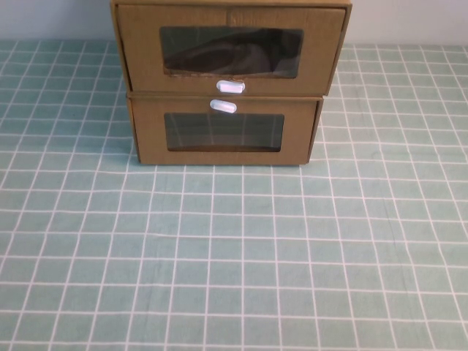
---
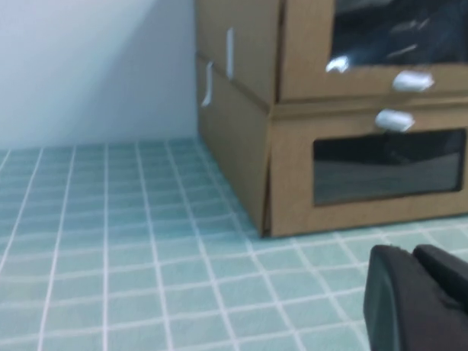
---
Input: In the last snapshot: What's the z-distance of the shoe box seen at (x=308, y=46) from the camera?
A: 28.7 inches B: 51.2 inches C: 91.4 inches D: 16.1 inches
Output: D
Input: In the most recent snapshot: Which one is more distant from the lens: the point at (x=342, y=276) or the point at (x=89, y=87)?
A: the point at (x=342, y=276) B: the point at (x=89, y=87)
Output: B
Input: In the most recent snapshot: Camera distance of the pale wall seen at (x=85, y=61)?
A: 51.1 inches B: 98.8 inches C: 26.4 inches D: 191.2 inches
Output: C
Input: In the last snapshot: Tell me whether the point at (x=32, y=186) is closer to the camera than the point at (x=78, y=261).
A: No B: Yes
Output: A
